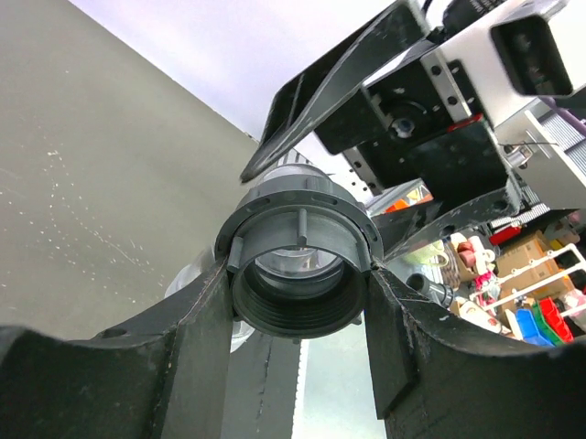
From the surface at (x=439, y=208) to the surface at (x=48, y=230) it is 41.3 cm.
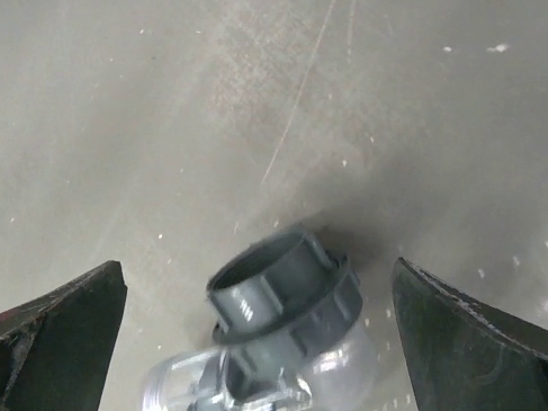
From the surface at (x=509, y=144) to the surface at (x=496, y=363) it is 12.0 cm.
